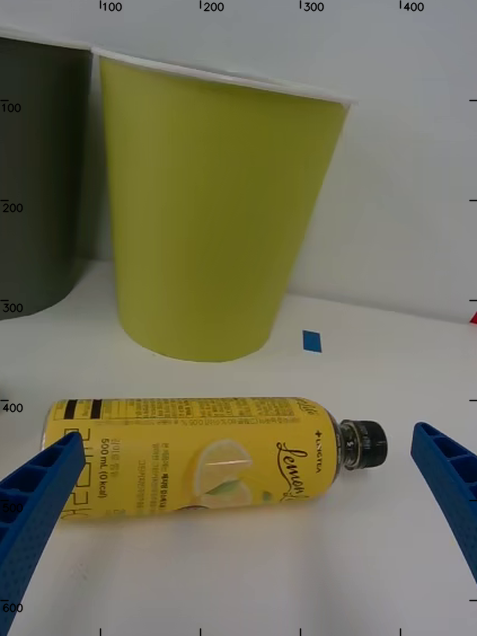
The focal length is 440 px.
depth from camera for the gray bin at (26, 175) 34.9 cm
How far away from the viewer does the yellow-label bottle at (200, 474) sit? 23.7 cm
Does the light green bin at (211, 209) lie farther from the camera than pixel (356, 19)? no
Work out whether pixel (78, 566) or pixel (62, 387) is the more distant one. pixel (62, 387)
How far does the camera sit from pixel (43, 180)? 36.2 cm
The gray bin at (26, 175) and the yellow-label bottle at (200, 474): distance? 26.9 cm
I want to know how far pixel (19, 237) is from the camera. 37.5 cm
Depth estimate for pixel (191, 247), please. 33.8 cm
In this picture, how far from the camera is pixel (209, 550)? 25.0 cm
